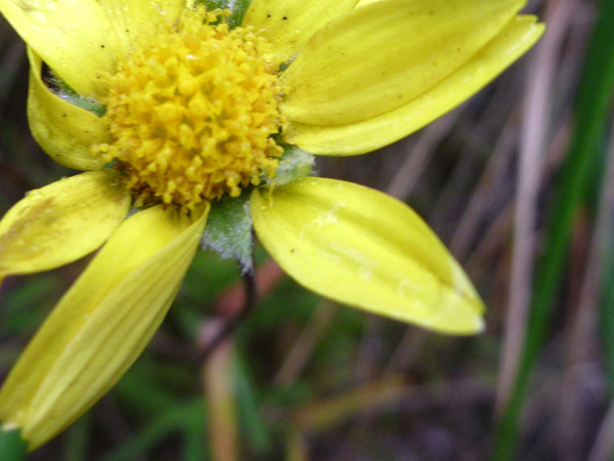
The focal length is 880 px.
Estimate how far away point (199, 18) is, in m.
0.065
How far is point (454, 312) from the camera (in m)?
0.052
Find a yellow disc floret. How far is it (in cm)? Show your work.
Position in the image: (193, 113)
Edges: (155, 201), (228, 28)
Size in the image = √((228 - 155)² + (201 - 28)²) = 188 px
True size ≈ 1.3 cm
Depth = focal length × true size / size in the image = 880 × 1.3 / 188 = 6.1 cm
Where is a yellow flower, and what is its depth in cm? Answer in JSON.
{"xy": [221, 121], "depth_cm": 6.2}
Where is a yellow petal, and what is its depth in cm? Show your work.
Position in the image: (421, 103)
Edges: (313, 152), (543, 30)
Size in the image = √((543 - 313)² + (152 - 30)²) = 260 px
True size ≈ 1.7 cm
Depth = focal length × true size / size in the image = 880 × 1.7 / 260 = 5.8 cm
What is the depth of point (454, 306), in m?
0.052
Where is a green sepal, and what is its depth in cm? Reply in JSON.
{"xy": [231, 230], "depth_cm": 6.0}
